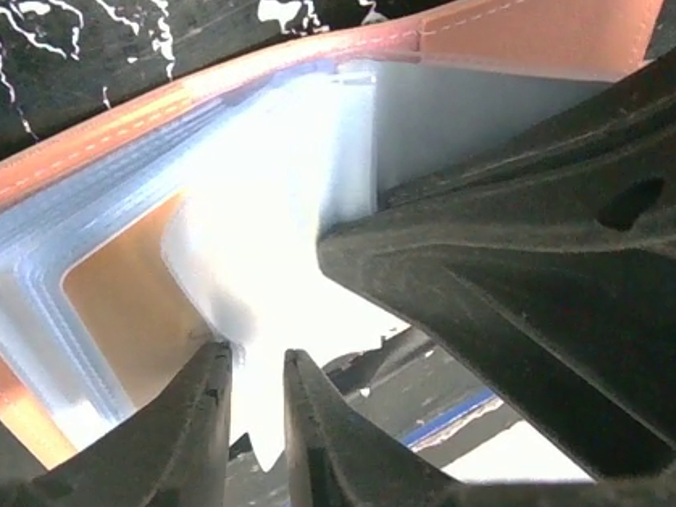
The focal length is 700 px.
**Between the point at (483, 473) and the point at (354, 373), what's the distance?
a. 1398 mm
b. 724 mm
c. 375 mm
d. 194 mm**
d

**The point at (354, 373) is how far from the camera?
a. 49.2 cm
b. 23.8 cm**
b

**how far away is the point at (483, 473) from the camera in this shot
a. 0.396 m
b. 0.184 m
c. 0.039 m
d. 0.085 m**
a

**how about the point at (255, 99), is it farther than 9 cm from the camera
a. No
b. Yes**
b

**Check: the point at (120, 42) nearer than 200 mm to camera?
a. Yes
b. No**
a

